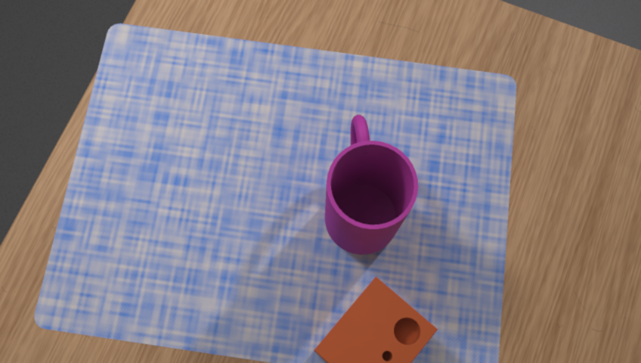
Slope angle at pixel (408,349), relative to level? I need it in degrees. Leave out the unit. 0
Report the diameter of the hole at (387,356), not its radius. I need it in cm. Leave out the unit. 0.8
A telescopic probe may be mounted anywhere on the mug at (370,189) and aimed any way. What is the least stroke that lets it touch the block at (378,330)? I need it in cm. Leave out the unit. 2.5
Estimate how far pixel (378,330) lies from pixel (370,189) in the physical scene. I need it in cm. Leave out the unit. 13.2
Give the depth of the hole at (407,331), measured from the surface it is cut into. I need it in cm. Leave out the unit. 1.4
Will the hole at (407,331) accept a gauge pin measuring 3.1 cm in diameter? No.
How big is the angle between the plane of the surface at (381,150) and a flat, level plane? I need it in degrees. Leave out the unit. 90
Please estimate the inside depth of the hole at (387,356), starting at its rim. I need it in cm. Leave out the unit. 1.3
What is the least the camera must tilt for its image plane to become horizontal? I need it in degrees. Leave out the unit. 16
